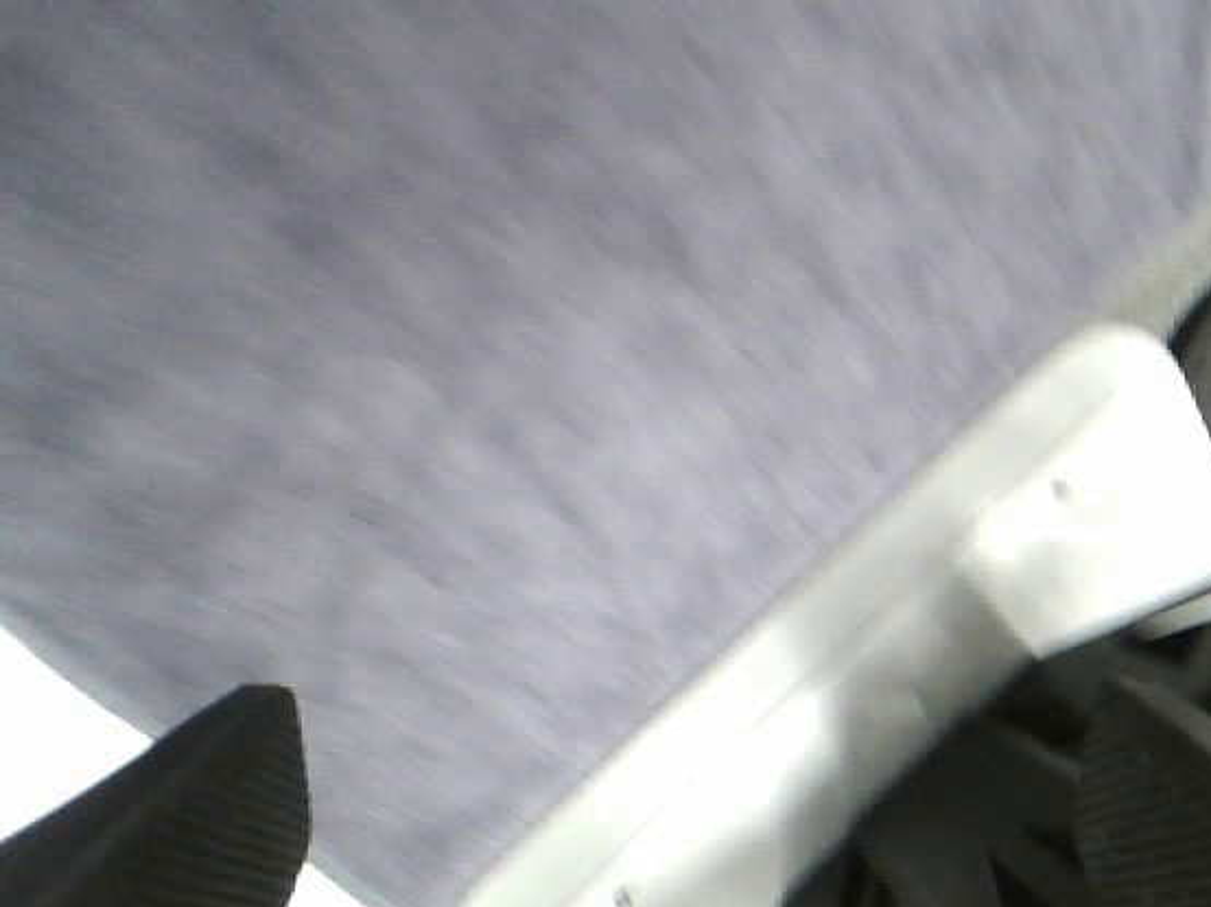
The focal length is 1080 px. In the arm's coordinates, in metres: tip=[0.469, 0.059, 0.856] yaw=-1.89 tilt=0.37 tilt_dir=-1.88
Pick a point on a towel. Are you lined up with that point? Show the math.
Towel: pixel (549, 328)
Where the gripper would land: (476, 430)
Gap right in the picture ≈ 0.016 m
Gap up in the picture ≈ 0.020 m
Picture right, in the arm's axes = (cos(yaw), sin(yaw)) = (cos(-1.89), sin(-1.89)) = (-0.314, -0.949)
Picture up, in the arm's axes = (-sin(yaw), cos(yaw)) = (0.949, -0.314)
Move = gap right * picture right + gap up * picture up = 0.016 * (-0.314, -0.949) + 0.020 * (0.949, -0.314) = (0.014, -0.021) m
New position = tip + move = (0.469, 0.059) + (0.014, -0.021) = (0.483, 0.038) m
Distance to move = sqrt(0.014^2 + (-0.021)^2) = 0.025 m
Lined up (within 0.02 m)? 0.025 >= 0.02, so no
